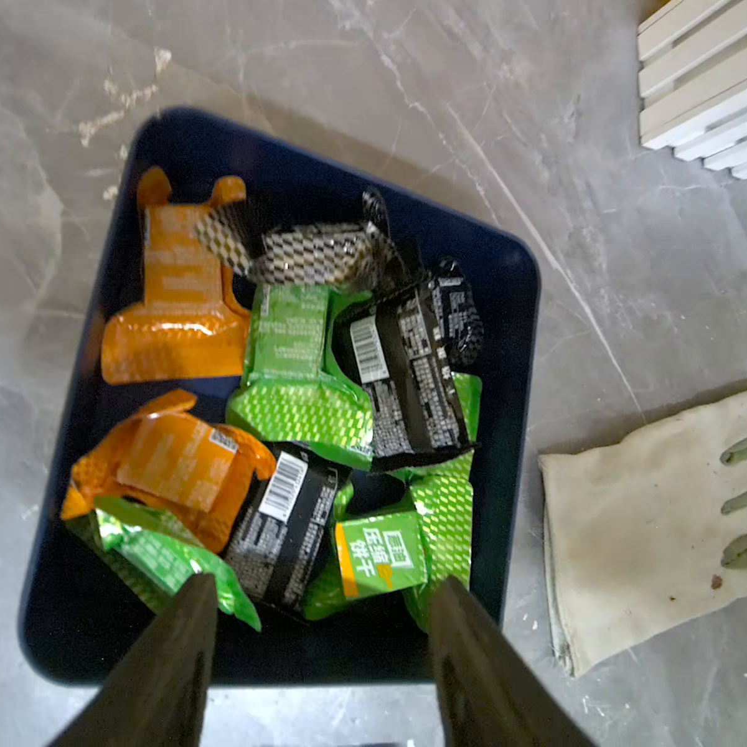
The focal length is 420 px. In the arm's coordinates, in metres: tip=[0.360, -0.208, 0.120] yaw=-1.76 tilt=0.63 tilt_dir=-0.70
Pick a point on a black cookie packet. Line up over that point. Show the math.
Black cookie packet: pixel (277, 538)
Where the gripper would land: (243, 498)
Error right in the picture ≈ 0.016 m
Error up in the picture ≈ -0.018 m
Picture right, in the arm's axes = (cos(yaw), sin(yaw)) = (cos(-1.76), sin(-1.76)) = (-0.188, -0.982)
Picture up, in the arm's axes = (-sin(yaw), cos(yaw)) = (0.982, -0.188)
Move = error right * picture right + error up * picture up = 0.016 * (-0.188, -0.982) + (-0.018) * (0.982, -0.188) = (-0.021, -0.012) m
Target = tip + move = (0.360, -0.208) + (-0.021, -0.012) = (0.339, -0.220) m
Distance to move = sqrt((-0.021)^2 + (-0.012)^2) = 0.024 m
Already lined up (within 0.02 m)? 0.024 >= 0.02, so no
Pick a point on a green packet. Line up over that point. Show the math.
Green packet: pixel (140, 538)
Where the gripper would land: (243, 498)
Error right in the picture ≈ -0.041 m
Error up in the picture ≈ -0.005 m
Picture right, in the arm's axes = (cos(yaw), sin(yaw)) = (cos(-1.76), sin(-1.76)) = (-0.188, -0.982)
Picture up, in the arm's axes = (-sin(yaw), cos(yaw)) = (0.982, -0.188)
Move = error right * picture right + error up * picture up = -0.041 * (-0.188, -0.982) + (-0.005) * (0.982, -0.188) = (0.003, 0.041) m
Target = tip + move = (0.360, -0.208) + (0.003, 0.041) = (0.363, -0.167) m
Distance to move = sqrt(0.003^2 + 0.041^2) = 0.041 m
Already lined up (within 0.02 m)? 0.041 >= 0.02, so no
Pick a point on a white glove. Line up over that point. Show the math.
White glove: pixel (642, 533)
Where the gripper would land: (243, 498)
Error right in the picture ≈ 0.270 m
Error up in the picture ≈ -0.047 m
Picture right, in the arm's axes = (cos(yaw), sin(yaw)) = (cos(-1.76), sin(-1.76)) = (-0.188, -0.982)
Picture up, in the arm's axes = (-sin(yaw), cos(yaw)) = (0.982, -0.188)
Move = error right * picture right + error up * picture up = 0.270 * (-0.188, -0.982) + (-0.047) * (0.982, -0.188) = (-0.097, -0.256) m
Target = tip + move = (0.360, -0.208) + (-0.097, -0.256) = (0.263, -0.464) m
Distance to move = sqrt((-0.097)^2 + (-0.256)^2) = 0.274 m
Already lined up (within 0.02 m)? 0.274 >= 0.02, so no
